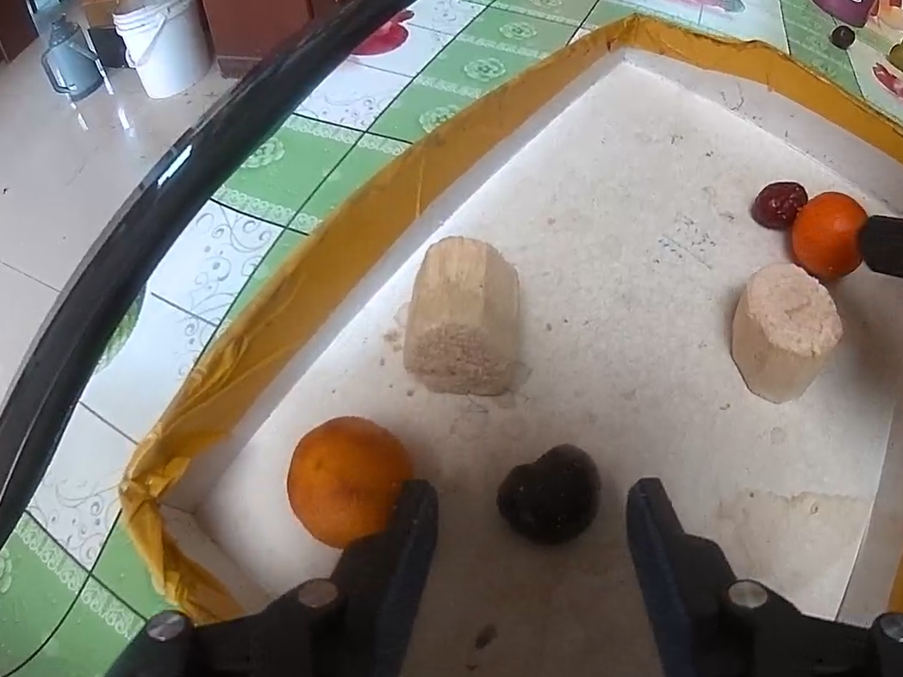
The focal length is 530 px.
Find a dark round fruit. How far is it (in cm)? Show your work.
Pixel: (549, 495)
Endpoints: (506, 522), (599, 476)
Size in the image = sqrt((599 - 506)**2 + (522 - 476)**2) = 104 px
Actual size ~ 2.6 cm
Depth = focal length * actual size / size in the image = 530 * 2.6 / 104 = 13.2 cm
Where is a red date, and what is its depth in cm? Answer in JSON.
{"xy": [780, 204], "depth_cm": 19.3}
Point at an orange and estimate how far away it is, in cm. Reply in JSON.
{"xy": [348, 491], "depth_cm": 11.1}
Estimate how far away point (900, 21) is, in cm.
38.5
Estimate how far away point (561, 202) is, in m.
0.193
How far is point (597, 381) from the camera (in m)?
0.161
